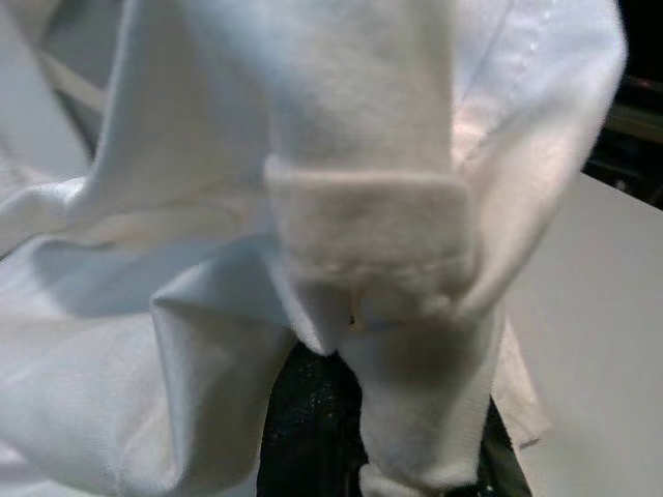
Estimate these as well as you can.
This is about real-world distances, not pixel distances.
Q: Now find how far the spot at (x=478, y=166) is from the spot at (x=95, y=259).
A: ~98 mm
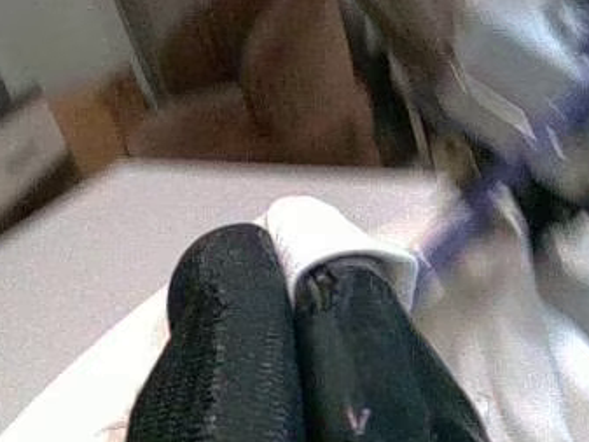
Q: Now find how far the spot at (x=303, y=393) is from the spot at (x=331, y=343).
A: ~6 mm
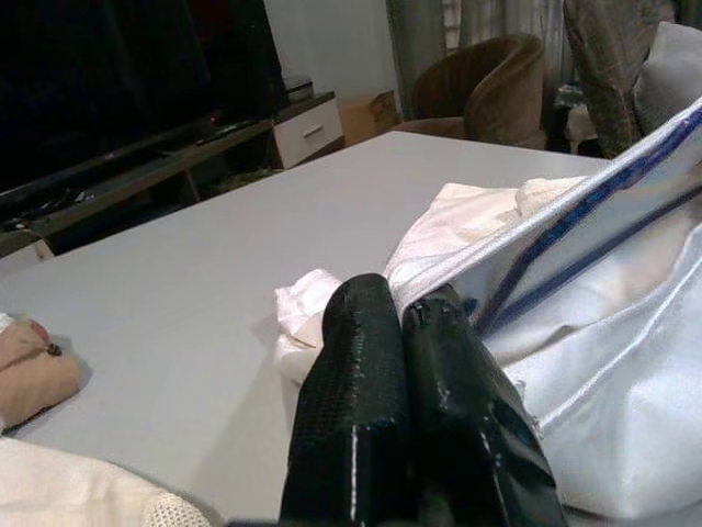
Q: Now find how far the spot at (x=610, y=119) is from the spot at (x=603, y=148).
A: ~56 mm
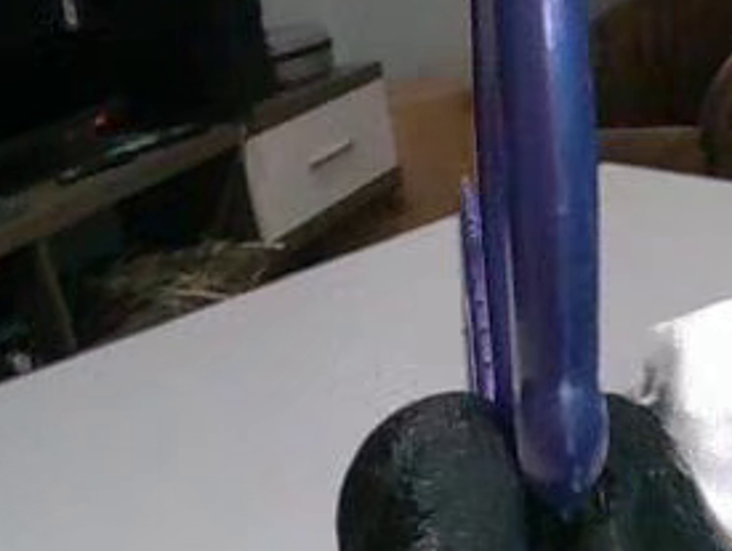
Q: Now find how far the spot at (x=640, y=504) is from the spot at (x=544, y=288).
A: ~16 mm
